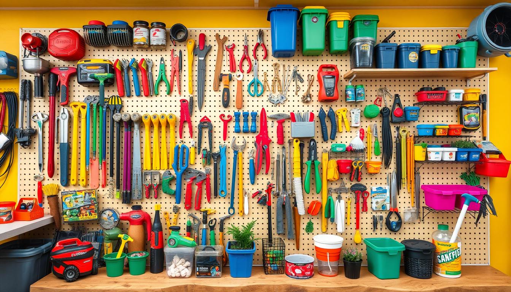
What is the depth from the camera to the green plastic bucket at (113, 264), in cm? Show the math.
Opposite edges: (114, 252), (114, 277)
True size parallel to the image plane: about 16.4 cm
Size in the image = 277 - 252 = 25 px
Focal length: about 310 px
Distance from the camera = focal length * true size / size in the image = 310 * 16.4 / 25 = 203.4 cm
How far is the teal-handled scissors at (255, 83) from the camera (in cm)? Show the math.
Opposite edges: (255, 59), (255, 96)
True size parallel to the image plane: about 27.4 cm
Size in the image = 96 - 59 = 37 px
Distance from the camera = focal length * true size / size in the image = 310 * 27.4 / 37 = 229.6 cm
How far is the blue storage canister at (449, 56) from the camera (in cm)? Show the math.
Opposite edges: (451, 45), (451, 68)
True size parallel to the image plane: about 16.0 cm
Size in the image = 68 - 45 = 23 px
Distance from the camera = focal length * true size / size in the image = 310 * 16.0 / 23 = 215.7 cm
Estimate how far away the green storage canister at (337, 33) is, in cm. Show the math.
Opposite edges: (339, 11), (335, 54)
True size parallel to the image plane: about 30.0 cm
Size in the image = sqrt((339 - 335)^2 + (54 - 11)^2) = 43 px
Distance from the camera = focal length * true size / size in the image = 310 * 30.0 / 43 = 216.3 cm
